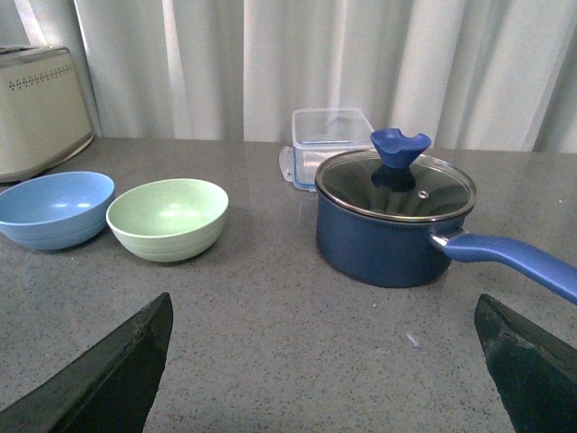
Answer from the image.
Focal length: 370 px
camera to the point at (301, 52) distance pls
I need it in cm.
70.2 cm
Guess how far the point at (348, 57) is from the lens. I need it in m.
0.677 m
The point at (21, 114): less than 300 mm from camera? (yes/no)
no
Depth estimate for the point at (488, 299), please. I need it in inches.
3.8 in
